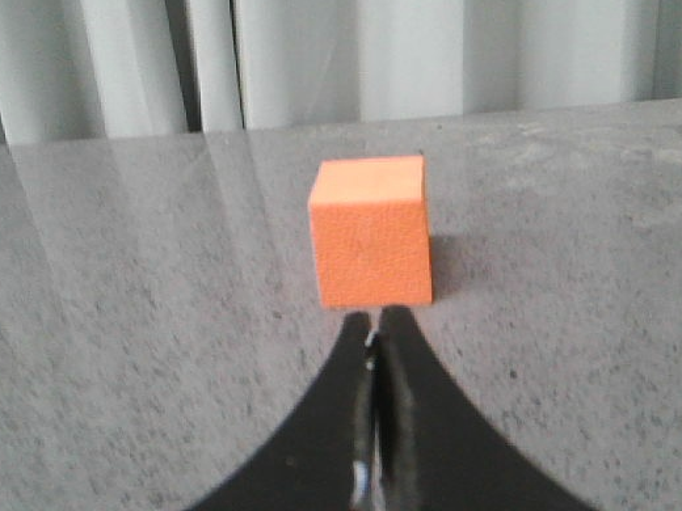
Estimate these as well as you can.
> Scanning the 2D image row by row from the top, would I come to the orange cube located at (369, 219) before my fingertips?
yes
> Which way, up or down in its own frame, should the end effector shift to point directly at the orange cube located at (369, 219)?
down
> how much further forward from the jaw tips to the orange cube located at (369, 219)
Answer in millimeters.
195 millimeters
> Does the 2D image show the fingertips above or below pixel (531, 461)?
above
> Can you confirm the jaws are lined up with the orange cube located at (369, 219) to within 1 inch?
no
